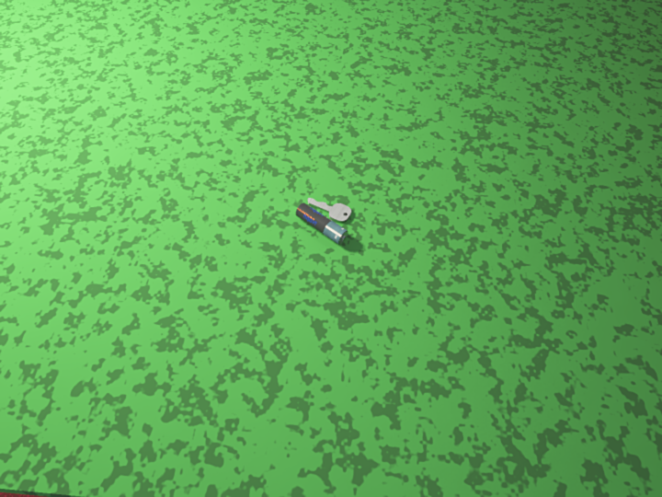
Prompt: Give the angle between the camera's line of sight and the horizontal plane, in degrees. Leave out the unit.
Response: 58

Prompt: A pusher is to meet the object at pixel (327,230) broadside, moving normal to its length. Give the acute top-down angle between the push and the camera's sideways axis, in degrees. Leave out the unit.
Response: 52

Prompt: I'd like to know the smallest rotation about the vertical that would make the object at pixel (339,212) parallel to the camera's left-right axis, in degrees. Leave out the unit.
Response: 28

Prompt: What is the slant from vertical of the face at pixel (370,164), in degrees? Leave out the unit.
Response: 90

